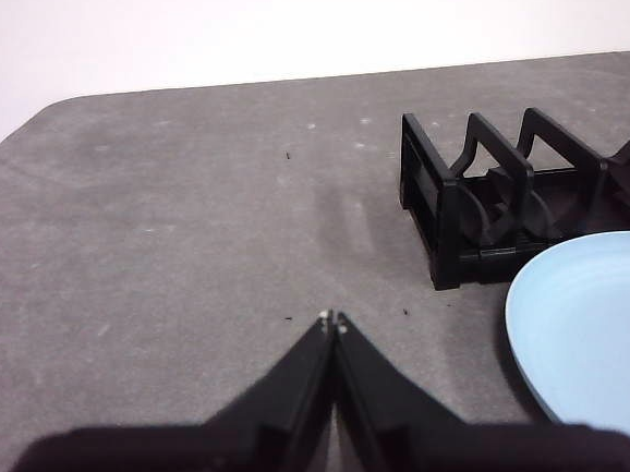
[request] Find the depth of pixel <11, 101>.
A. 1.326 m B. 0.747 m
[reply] B
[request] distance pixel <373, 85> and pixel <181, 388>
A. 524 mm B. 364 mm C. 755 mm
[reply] A
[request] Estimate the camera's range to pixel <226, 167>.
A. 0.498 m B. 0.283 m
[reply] A
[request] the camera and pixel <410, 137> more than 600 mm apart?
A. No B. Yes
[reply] A
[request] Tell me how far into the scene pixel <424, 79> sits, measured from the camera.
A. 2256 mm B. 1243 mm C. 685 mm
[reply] C
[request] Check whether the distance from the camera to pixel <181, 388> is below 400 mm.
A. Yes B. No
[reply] A
